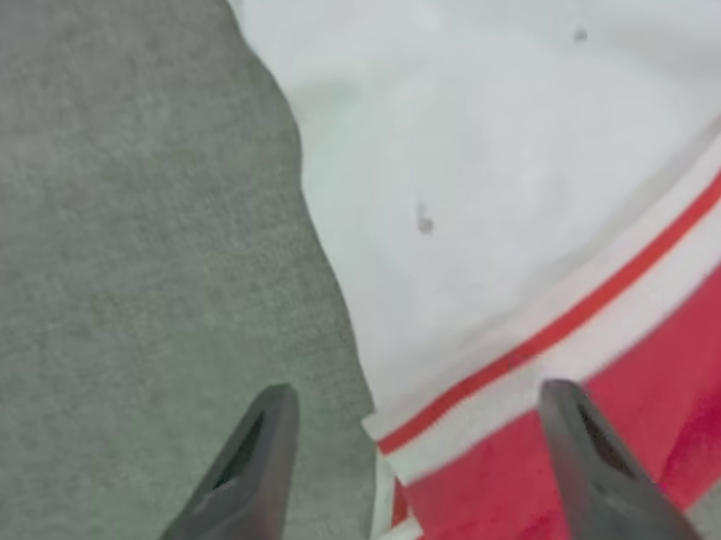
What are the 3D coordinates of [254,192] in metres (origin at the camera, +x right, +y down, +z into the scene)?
(-0.022, -0.016, 0.128)

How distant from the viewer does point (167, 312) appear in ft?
0.43

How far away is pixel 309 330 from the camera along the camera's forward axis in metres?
0.13

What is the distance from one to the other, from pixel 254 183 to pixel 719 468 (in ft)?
0.39

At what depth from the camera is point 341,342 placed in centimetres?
12.7

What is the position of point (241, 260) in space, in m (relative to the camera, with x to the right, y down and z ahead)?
(-0.024, -0.002, 0.128)

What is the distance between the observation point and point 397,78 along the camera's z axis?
0.12 meters

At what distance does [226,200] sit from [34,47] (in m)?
0.05

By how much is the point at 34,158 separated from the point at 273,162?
51 millimetres

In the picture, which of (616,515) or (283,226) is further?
(283,226)

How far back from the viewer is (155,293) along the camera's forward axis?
13.1cm

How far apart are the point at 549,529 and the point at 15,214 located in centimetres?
13.1

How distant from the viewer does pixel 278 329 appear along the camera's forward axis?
0.13 m

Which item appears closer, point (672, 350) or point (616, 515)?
point (616, 515)

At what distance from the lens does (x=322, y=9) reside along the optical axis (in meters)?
0.12

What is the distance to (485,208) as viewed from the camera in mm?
122

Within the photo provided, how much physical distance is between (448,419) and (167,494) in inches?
2.48

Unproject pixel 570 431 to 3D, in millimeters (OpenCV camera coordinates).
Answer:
(30, 23, 83)

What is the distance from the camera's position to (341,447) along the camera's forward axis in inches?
5.04

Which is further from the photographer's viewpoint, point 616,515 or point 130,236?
point 130,236

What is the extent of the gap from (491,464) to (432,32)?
0.09 m
